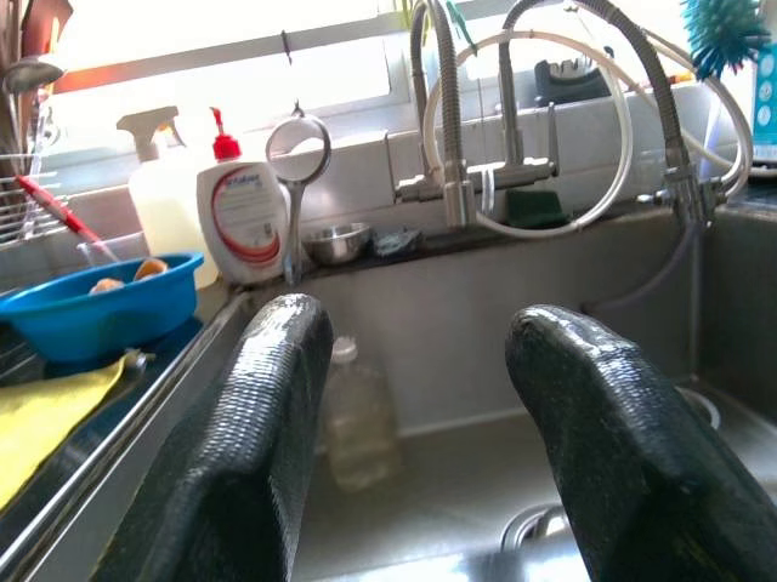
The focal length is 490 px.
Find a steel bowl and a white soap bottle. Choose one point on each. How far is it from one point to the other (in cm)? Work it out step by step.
Steel bowl: at (335, 245), depth ~ 54.3 cm
White soap bottle: at (240, 205), depth ~ 52.1 cm
Difference in the image plane ~ 10.8 cm
Depth difference = 54.3 - 52.1 = 2.2 cm
Total distance = sqrt(difference in the image plane**2 + depth difference**2) = sqrt(10.8**2 + 2.2**2) = 11.0 cm
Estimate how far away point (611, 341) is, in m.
0.073
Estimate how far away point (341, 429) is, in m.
0.509
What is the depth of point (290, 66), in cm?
56.6
